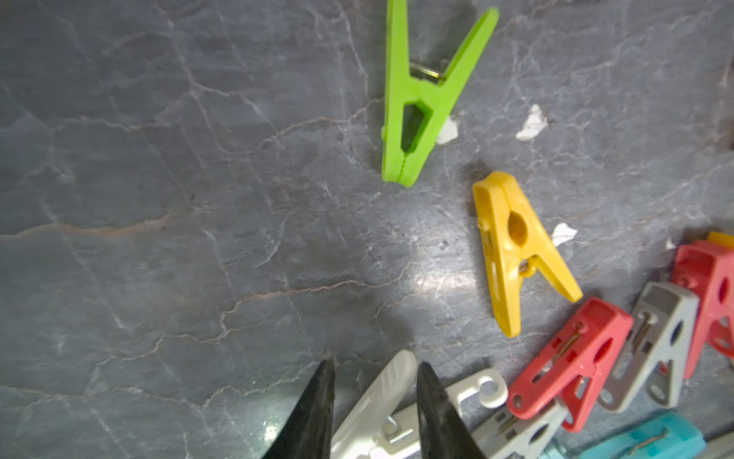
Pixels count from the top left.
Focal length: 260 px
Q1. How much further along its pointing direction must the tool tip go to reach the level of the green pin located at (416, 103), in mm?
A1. Roughly 16 mm ahead of the tips.

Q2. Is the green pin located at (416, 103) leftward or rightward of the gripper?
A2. Right!

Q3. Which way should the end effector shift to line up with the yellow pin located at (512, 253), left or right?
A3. I'd say right.

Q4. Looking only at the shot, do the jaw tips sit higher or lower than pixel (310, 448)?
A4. In the shot, the jaw tips appear higher than pixel (310, 448).

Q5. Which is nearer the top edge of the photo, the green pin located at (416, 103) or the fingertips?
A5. The green pin located at (416, 103) is closer to the top edge than the fingertips.

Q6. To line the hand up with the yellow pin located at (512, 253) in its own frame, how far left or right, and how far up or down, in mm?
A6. Shift 45 mm right and 44 mm up.

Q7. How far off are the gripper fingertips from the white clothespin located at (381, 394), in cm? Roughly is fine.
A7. Approximately 1 cm.

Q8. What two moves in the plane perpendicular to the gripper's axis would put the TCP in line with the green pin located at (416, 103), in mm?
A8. It's 12 mm right and 85 mm up.

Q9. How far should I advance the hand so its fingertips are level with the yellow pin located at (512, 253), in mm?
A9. 8 mm or so.

